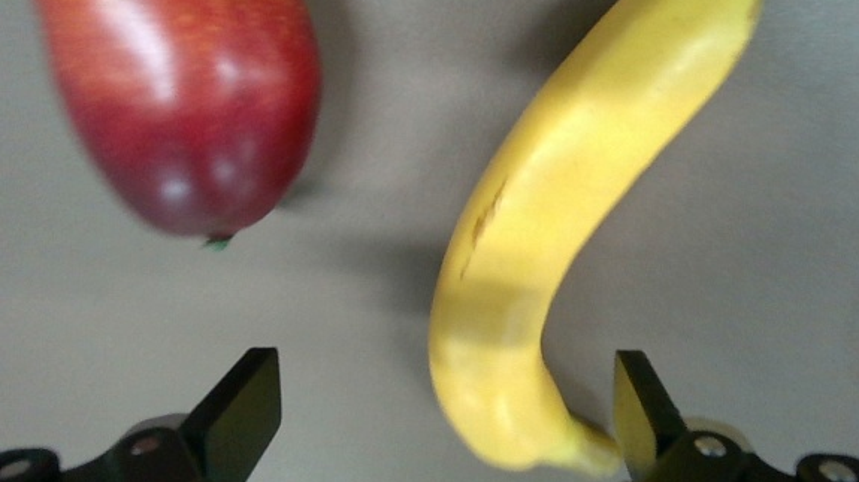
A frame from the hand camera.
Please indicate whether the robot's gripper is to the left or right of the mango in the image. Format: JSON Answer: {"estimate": "right"}
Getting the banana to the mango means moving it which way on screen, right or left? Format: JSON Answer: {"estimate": "left"}
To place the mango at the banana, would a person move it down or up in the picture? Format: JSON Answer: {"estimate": "down"}
